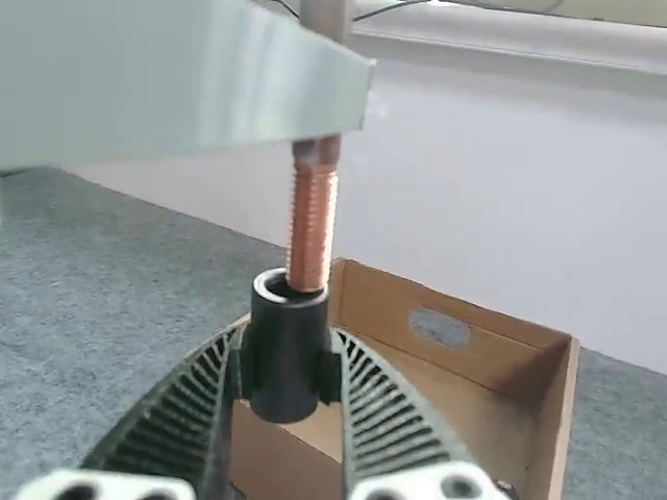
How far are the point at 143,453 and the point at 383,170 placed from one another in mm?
450

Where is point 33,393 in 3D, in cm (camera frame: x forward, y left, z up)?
(29.6, 19.3, -9.0)

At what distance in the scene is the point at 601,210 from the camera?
42.6 cm

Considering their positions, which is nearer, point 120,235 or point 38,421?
point 38,421

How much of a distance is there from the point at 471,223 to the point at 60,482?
1.482 feet

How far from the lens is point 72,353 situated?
33.6 centimetres

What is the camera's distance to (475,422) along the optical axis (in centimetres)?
32.9

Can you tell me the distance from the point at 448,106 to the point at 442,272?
0.564ft

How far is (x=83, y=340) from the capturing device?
351 millimetres

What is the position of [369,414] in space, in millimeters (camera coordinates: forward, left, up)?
(91, -6, -32)

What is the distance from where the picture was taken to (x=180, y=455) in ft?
0.26

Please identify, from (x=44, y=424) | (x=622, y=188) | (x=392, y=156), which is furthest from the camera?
(x=392, y=156)

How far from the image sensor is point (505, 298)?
0.49 meters

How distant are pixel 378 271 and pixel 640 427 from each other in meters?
0.23

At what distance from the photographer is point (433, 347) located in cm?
38.5

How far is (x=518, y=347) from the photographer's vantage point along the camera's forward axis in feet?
1.15

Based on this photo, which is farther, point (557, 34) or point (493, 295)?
point (493, 295)
